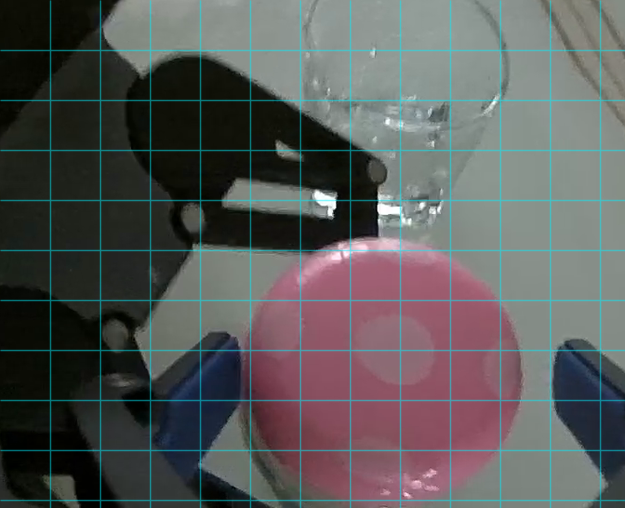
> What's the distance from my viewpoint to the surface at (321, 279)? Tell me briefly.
Roughly 13.2 centimeters from the viewpoint.
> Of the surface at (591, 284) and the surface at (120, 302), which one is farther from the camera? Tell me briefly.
The surface at (591, 284) is the more distant one.
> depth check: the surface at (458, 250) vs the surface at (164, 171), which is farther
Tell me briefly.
The surface at (458, 250) is more distant.
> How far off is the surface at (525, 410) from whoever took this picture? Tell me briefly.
Around 29.9 centimeters.
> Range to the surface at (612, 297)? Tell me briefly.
About 32.7 centimeters.
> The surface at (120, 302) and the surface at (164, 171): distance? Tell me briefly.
Looks like 3.5 centimeters.
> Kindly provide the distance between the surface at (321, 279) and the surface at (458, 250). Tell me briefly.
My estimate is 21.5 centimeters.
